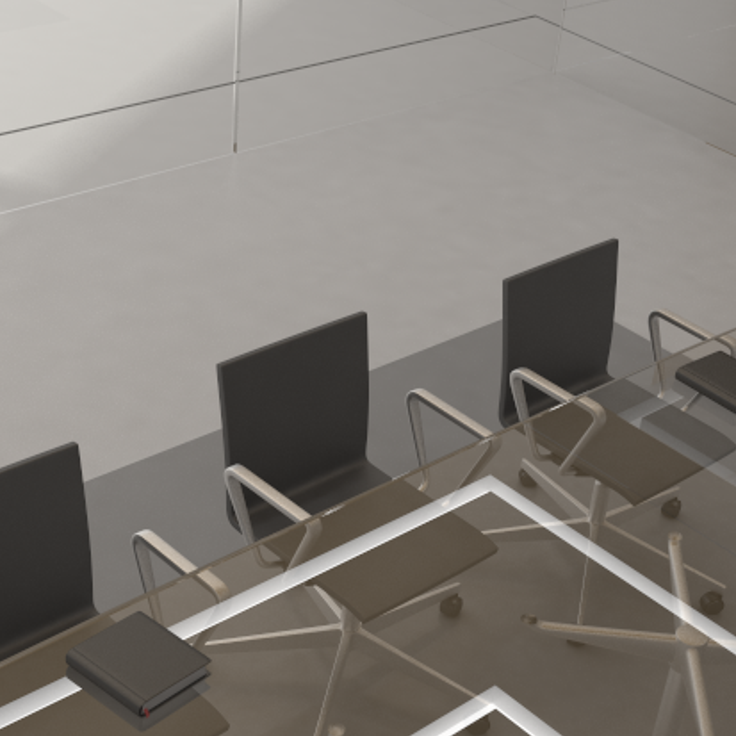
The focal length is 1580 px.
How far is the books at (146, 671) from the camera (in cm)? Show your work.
Opposite edges: (67, 656), (209, 665)
True span ≈ 24.0 cm
Apparent span = √((209 - 67)² + (665 - 656)²) = 142 px
Distance from the camera = focal length · true span / apparent span = 1580 · 24.0 / 142 = 267.0 cm
